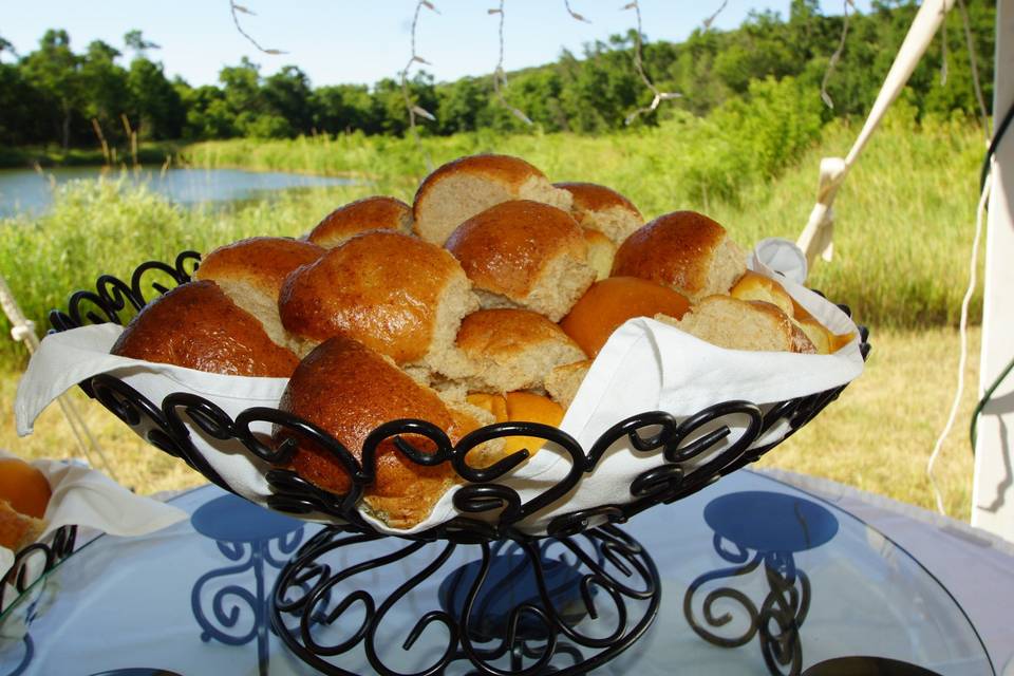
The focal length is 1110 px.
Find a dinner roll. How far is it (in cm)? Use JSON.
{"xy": [382, 298], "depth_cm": 49.4}
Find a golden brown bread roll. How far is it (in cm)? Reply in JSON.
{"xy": [355, 413], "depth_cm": 44.3}
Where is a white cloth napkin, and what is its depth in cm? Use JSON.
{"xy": [598, 402], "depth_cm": 45.2}
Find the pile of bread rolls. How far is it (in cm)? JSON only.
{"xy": [455, 313], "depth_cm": 50.8}
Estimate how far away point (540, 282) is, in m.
0.532
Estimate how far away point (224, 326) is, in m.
0.503
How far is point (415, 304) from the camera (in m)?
0.492
